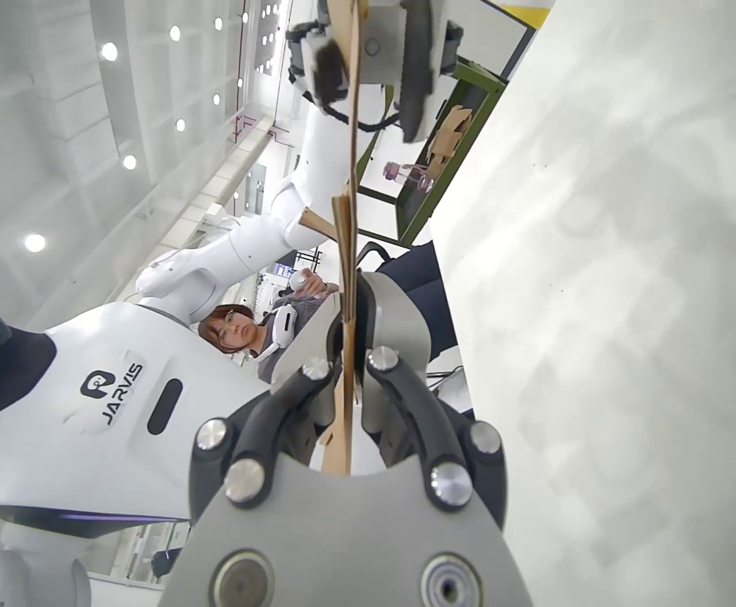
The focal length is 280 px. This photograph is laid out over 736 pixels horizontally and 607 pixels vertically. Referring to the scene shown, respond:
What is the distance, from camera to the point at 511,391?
0.321 meters

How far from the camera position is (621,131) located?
24.5 cm

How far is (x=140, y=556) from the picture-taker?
324.8 cm

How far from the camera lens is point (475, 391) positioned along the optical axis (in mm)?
381

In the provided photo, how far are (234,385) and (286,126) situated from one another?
7003 millimetres

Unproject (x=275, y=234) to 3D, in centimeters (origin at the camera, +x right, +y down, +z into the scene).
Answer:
(-15.8, -9.7, 50.6)

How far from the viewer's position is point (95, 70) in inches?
126.22

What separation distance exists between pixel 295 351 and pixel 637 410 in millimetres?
270

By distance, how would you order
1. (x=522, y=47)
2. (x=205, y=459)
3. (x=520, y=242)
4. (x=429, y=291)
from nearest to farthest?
(x=205, y=459) → (x=520, y=242) → (x=429, y=291) → (x=522, y=47)

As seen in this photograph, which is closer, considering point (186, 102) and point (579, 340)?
point (579, 340)

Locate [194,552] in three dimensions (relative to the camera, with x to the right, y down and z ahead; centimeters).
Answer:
(-3.0, 4.8, 4.4)

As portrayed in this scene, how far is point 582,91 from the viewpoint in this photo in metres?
0.295

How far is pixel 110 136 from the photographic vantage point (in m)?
3.707

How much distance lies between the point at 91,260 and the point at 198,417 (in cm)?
504.6

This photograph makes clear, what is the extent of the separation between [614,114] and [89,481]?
669 millimetres

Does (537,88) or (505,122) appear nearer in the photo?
(537,88)

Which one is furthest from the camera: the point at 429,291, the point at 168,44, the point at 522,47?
the point at 168,44

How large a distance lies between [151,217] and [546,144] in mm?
5913

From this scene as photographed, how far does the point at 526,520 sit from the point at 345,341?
320mm

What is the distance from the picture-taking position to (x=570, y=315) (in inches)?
10.58

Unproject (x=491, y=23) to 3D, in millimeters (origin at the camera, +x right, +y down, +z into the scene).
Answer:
(578, -1149, 1107)

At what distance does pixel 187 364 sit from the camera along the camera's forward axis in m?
0.370

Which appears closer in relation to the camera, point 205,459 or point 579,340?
point 205,459
